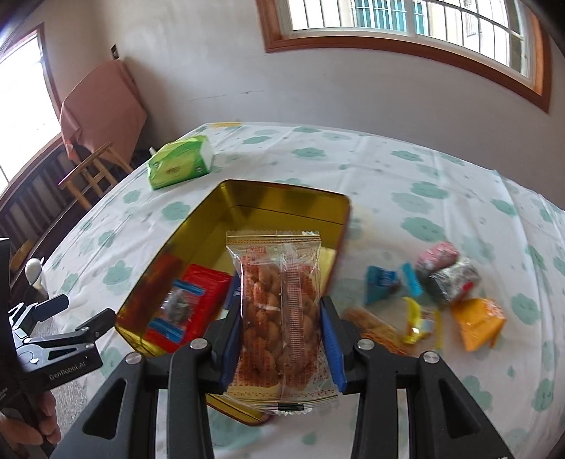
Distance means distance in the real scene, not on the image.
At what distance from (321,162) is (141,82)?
222.7 cm

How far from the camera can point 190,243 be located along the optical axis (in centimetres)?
26.1

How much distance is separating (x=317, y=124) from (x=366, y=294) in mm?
1156

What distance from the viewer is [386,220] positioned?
10.76 inches

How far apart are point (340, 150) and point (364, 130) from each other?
78.3 cm

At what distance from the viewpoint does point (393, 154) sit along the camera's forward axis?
0.393 metres

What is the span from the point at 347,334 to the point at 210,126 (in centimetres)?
74.6

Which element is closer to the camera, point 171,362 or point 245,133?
point 171,362

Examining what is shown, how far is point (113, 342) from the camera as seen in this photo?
19.2 cm

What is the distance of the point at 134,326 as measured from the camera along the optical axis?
0.608ft

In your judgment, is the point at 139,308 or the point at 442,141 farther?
the point at 442,141

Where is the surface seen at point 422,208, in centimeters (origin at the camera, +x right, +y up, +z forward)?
(20.3, 3.3, 28.1)

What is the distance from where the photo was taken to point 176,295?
195mm

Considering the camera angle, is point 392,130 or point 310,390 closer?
point 310,390

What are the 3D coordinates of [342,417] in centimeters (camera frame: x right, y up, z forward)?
(5.0, -15.2, 12.9)

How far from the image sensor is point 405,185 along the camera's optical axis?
0.321m

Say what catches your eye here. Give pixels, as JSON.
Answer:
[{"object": "wood-framed window", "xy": [406, 20]}]

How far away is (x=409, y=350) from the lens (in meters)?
0.145
